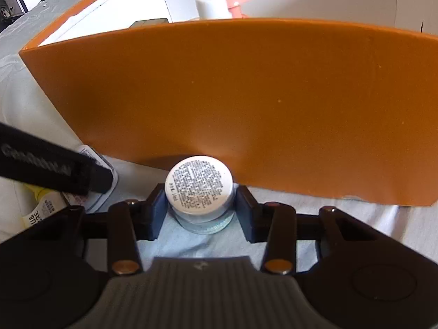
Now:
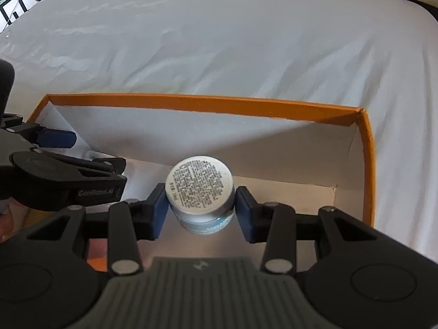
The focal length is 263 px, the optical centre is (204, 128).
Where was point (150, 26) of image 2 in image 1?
out of view
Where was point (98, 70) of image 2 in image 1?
out of view
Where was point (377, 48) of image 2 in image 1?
out of view
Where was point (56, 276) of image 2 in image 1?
on the gripper
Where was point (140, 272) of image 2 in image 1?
on the gripper
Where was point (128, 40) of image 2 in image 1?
out of view
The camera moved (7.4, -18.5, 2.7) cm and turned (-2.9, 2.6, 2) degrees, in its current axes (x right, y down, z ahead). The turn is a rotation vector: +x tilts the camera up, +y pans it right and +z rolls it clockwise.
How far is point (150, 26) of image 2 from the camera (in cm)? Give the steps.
Same point in image 1: out of view, so can't triangulate
Depth ≈ 49.2 cm
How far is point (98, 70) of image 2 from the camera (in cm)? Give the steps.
Same point in image 1: out of view, so can't triangulate
Depth ≈ 43.6 cm
